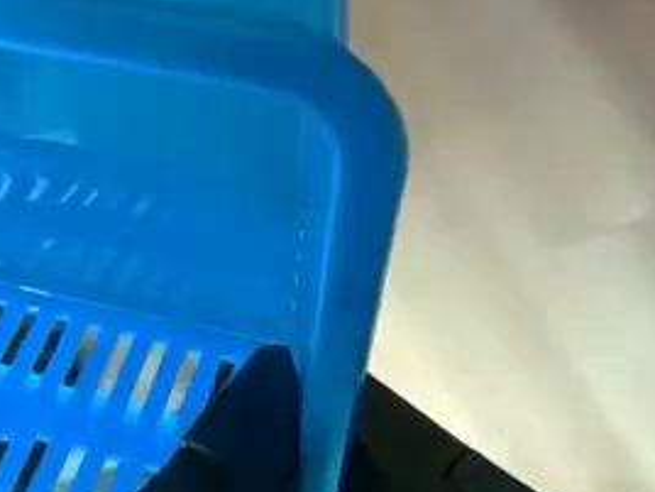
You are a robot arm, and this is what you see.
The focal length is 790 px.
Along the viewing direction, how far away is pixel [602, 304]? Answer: about 35.3 cm
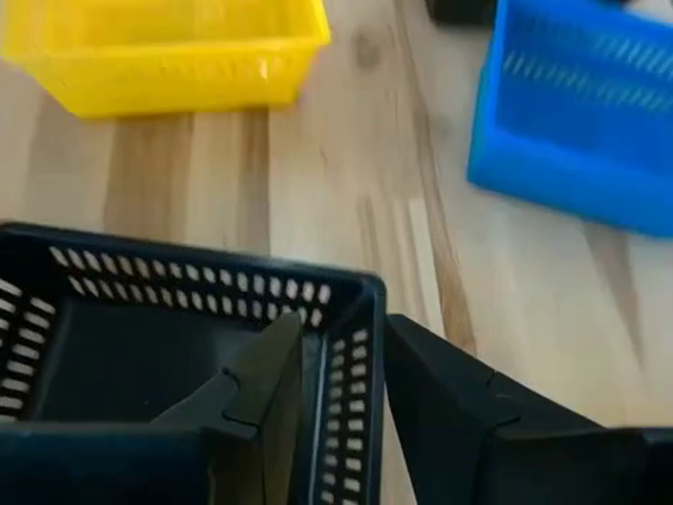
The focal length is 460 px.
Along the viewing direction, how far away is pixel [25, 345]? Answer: about 18.8 cm
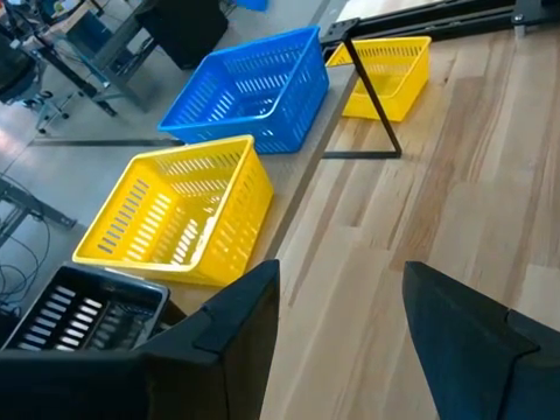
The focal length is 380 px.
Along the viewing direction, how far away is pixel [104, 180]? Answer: about 301.1 cm
